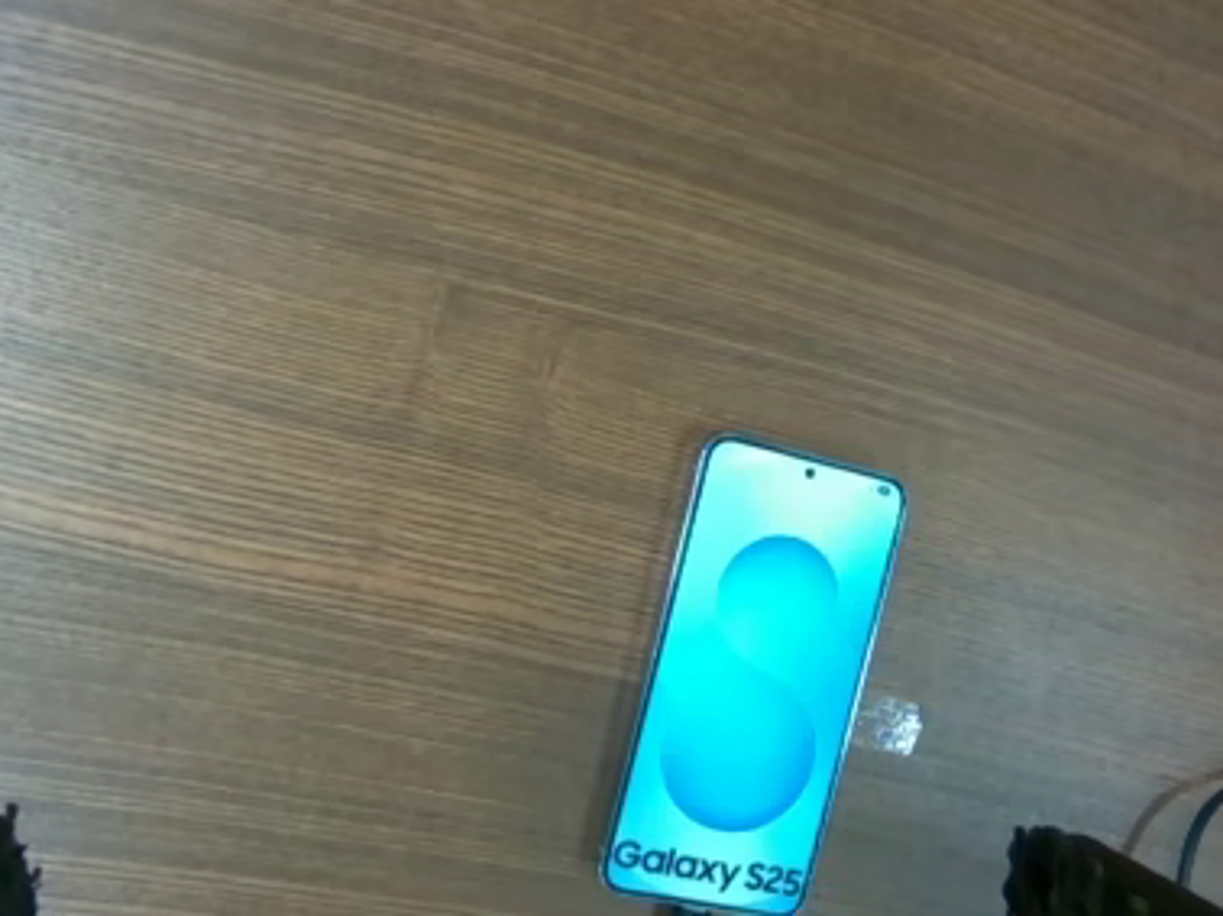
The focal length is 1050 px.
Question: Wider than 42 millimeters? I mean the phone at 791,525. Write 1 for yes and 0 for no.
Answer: 1

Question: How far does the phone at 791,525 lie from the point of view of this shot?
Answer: about 32.8 centimeters

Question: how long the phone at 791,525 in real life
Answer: about 14.5 centimeters

